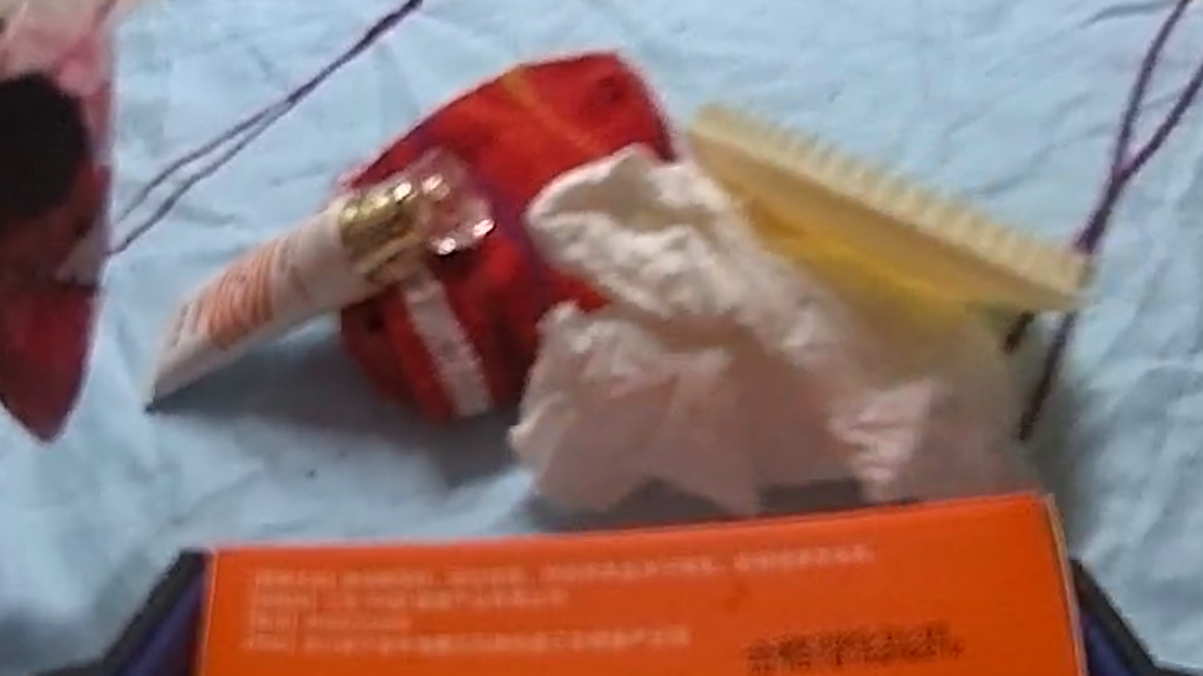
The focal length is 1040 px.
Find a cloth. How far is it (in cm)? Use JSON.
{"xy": [727, 375], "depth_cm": 15.2}
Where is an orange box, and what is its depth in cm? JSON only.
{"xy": [914, 634], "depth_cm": 9.5}
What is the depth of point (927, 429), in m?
0.140
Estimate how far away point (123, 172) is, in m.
0.266
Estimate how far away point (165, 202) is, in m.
0.252
